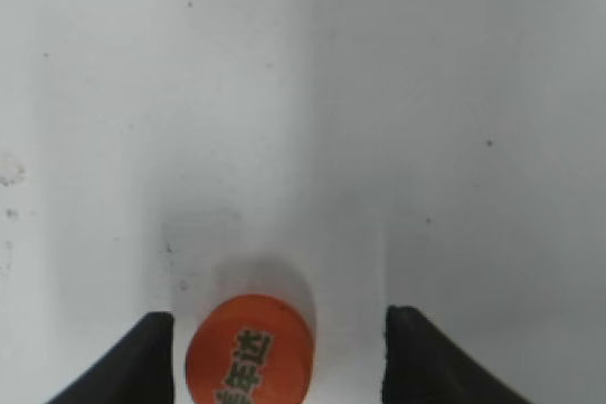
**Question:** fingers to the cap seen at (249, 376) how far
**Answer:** Roughly 0.3 in.

